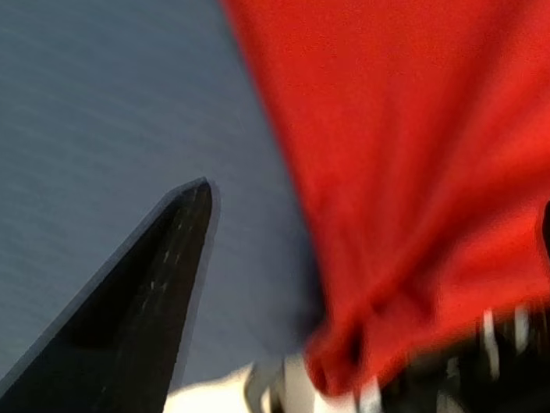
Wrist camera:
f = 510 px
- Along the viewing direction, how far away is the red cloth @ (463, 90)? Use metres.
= 0.208
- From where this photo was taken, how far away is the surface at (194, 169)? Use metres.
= 0.202
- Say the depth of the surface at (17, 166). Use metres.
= 0.194
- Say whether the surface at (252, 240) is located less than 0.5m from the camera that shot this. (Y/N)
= Y
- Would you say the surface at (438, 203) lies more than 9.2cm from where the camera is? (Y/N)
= Y
